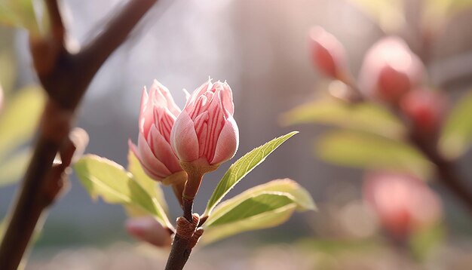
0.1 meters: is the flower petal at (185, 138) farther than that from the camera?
yes
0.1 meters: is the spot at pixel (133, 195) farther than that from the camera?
yes
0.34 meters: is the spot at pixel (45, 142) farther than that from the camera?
no
